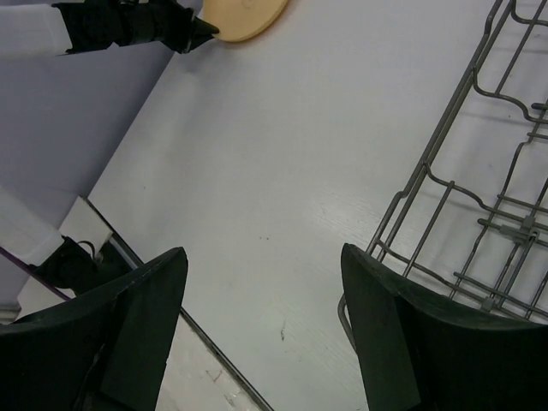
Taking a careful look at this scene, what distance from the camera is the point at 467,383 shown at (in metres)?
0.06

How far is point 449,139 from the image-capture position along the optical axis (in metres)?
0.37

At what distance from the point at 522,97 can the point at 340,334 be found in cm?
31.4

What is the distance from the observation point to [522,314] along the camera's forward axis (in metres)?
0.29

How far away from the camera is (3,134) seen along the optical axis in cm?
62.3

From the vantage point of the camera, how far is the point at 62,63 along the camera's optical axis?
0.64m

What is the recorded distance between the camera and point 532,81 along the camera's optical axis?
0.35 metres

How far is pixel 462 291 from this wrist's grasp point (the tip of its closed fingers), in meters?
0.25

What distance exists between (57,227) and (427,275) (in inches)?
30.41

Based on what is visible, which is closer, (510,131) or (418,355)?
(418,355)

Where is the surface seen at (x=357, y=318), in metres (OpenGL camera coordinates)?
(0.029, -0.040, -0.121)

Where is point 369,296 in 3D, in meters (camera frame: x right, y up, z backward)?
(0.029, -0.028, -0.105)

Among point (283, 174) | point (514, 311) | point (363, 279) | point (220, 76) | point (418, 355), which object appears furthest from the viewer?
point (220, 76)

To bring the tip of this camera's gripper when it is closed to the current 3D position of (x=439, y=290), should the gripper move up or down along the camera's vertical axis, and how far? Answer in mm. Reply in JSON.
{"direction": "down", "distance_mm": 62}

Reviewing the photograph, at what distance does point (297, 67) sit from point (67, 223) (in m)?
0.60

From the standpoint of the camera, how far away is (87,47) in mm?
452

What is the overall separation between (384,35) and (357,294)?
1.468 feet

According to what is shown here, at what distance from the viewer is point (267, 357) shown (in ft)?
1.32

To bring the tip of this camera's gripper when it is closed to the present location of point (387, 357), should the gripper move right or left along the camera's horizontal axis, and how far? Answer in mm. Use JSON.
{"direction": "right", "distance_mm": 35}

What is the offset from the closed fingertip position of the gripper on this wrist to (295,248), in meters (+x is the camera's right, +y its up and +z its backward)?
(0.031, -0.032, -0.279)

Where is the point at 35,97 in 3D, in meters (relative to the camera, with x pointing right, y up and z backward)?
(-0.454, 0.209, -0.631)

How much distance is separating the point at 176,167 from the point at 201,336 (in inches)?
11.76

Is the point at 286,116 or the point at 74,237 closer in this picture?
the point at 286,116

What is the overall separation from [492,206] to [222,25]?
23.21 inches

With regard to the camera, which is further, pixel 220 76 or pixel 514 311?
pixel 220 76

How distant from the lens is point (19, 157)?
653 millimetres

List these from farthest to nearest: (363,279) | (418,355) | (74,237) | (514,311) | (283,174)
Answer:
1. (74,237)
2. (283,174)
3. (514,311)
4. (363,279)
5. (418,355)
